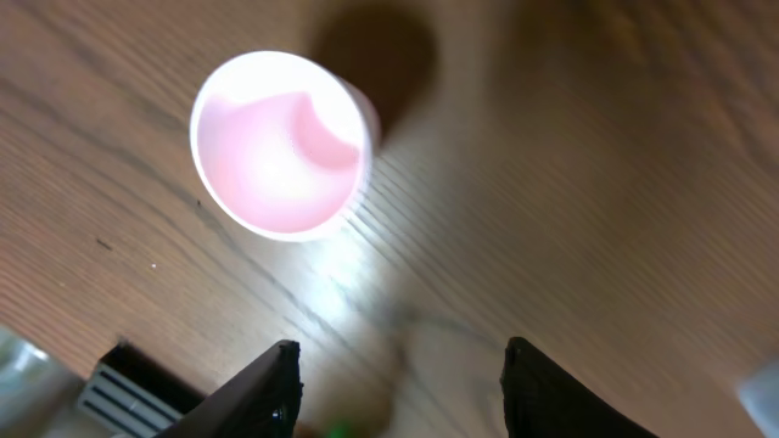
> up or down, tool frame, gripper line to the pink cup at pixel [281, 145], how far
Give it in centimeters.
up by 0.7 centimetres
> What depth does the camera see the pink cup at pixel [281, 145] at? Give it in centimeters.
24.0 centimetres
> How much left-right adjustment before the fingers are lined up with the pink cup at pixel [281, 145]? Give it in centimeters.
left by 6.7 centimetres
